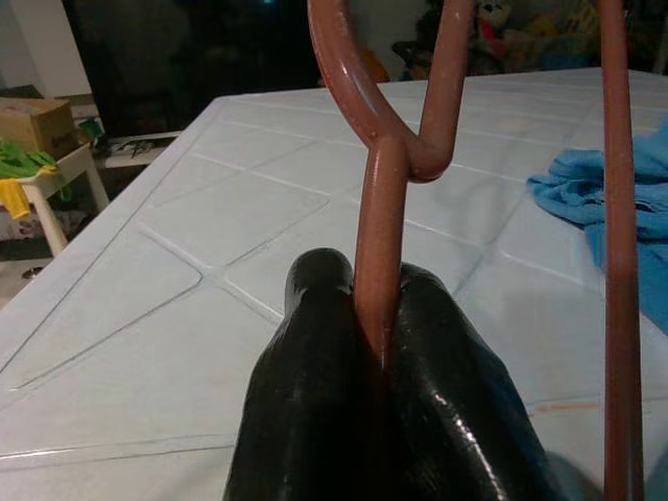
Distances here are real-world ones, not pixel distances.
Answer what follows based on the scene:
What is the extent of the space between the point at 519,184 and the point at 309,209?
16.1cm

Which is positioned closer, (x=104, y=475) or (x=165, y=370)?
(x=104, y=475)

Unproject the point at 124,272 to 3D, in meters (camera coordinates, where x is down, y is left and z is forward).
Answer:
(0.015, 0.117, 0.233)

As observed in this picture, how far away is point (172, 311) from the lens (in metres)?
0.199

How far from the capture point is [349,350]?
0.203 ft

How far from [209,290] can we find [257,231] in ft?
0.222

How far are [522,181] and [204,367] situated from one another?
27.1cm

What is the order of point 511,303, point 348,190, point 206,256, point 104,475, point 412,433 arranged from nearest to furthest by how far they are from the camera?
1. point 412,433
2. point 104,475
3. point 511,303
4. point 206,256
5. point 348,190

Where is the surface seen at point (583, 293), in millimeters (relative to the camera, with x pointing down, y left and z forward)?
(23, -118, 201)

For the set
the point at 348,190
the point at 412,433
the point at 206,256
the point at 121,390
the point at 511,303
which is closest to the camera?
the point at 412,433

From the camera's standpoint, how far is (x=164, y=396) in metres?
0.154

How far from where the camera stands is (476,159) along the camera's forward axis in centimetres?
37.8

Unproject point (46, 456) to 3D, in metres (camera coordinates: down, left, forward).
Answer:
(0.068, 0.094, 0.136)

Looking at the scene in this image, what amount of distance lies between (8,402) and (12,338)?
0.141 ft

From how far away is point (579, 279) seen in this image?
0.211 meters

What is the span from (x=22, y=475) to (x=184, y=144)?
16.02 inches

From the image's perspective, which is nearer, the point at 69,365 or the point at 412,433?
the point at 412,433

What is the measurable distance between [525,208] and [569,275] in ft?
0.262

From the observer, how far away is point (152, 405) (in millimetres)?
151

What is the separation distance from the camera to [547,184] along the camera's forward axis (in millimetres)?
311

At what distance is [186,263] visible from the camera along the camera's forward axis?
238 millimetres

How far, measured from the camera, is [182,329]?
0.617ft

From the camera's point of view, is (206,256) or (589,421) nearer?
(589,421)
